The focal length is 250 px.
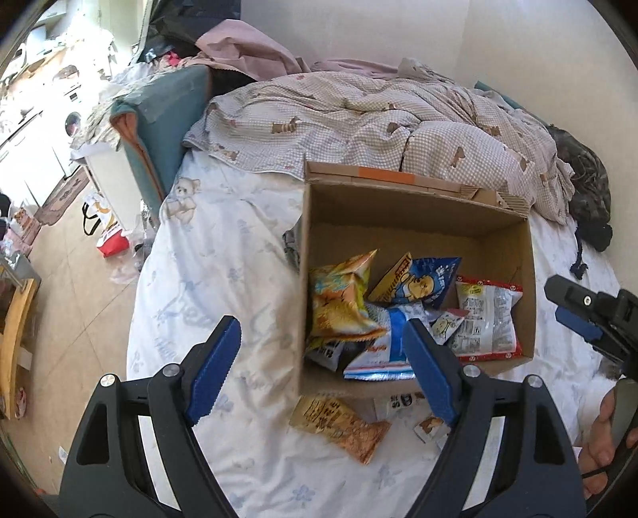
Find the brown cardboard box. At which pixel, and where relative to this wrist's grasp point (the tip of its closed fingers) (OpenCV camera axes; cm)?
(415, 207), offset (10.2, -8.7, 11.6)

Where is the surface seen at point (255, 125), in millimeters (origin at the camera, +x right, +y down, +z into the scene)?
(-161, -322, 531)

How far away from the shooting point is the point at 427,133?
1.401 ft

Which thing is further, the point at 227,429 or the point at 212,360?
the point at 227,429

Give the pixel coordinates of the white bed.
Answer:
(223,258)

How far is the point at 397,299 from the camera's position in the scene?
264 millimetres

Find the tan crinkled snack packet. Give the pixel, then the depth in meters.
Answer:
(339, 424), 0.212 meters

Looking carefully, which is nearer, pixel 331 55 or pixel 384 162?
pixel 384 162

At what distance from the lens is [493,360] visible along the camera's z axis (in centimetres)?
22.6

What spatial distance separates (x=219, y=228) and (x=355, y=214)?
233 millimetres

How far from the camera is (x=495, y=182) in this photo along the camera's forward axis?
384 mm

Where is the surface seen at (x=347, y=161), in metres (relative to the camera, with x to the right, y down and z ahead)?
(0.058, -0.198, 0.489)

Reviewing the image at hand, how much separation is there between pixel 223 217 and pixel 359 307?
0.984 ft

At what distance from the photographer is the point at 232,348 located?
96mm

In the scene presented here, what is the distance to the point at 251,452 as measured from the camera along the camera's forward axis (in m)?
0.19

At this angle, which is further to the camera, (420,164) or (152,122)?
(420,164)

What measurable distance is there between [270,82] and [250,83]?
178 mm

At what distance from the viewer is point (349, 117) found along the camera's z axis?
0.54 m

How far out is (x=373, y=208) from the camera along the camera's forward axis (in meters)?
0.26

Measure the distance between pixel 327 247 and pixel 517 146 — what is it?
1.981ft
